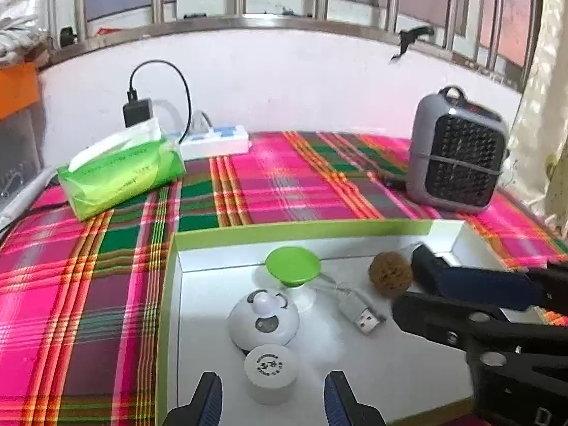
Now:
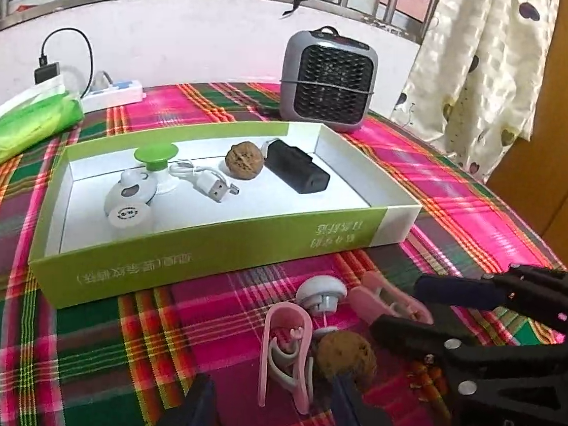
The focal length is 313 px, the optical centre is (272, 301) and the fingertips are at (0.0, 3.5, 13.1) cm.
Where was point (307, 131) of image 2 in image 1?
[448, 231]
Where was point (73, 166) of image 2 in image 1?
[183, 256]
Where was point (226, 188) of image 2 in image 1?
[375, 319]
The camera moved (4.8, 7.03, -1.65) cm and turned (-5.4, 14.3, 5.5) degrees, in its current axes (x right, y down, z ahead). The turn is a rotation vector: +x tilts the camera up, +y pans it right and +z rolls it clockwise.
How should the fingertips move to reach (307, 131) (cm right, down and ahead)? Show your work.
Match in image 1: (448, 231)
Lens distortion: too large to triangulate
Estimated depth: about 27.2 cm
Right of the camera: about 3.4 cm
Down from the camera: about -16.5 cm
Offset = (right, down, depth) - fingertips = (3.4, -16.5, 27.2) - (0.0, 3.5, 13.1) = (3.4, -20.0, 14.1) cm
Would the fingertips close on that exact spot? no
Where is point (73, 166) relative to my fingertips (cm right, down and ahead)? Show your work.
Match in image 1: (183, 256)
Lens distortion: too large to triangulate
Estimated depth: about 20.3 cm
Right of the camera: about -16.4 cm
Down from the camera: about -11.2 cm
Offset = (right, down, depth) - fingertips = (-16.4, -11.2, 20.3) - (0.0, 3.5, 13.1) = (-16.4, -14.7, 7.2) cm
Would the fingertips close on that exact spot? no
